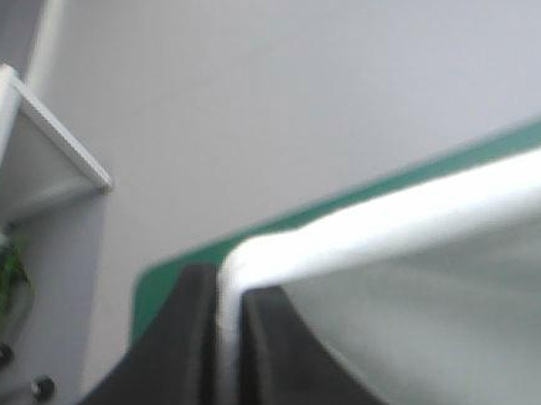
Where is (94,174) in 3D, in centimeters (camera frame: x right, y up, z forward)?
(-68.7, 11.0, 235.9)

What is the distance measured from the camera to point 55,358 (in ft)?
6.521

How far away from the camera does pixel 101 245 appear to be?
221.7 centimetres

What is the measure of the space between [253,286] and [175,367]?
27 mm

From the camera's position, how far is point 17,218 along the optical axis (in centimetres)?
249.5

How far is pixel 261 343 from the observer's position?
0.290ft

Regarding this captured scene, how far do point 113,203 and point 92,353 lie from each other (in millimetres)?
614

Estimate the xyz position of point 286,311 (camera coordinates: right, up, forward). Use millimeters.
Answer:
(2, -17, 98)

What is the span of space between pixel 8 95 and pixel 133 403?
2166 mm

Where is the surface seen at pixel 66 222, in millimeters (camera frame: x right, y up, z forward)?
(-818, -81, 2429)

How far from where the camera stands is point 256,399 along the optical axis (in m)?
0.081

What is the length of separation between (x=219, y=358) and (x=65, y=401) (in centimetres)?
191.8

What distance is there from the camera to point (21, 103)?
6.912 ft

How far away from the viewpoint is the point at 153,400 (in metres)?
0.074

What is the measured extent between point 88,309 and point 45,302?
24.4cm

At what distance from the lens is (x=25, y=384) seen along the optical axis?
1.959 m

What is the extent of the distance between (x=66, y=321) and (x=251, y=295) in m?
2.126

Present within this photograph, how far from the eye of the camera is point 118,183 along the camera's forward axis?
236.7 cm
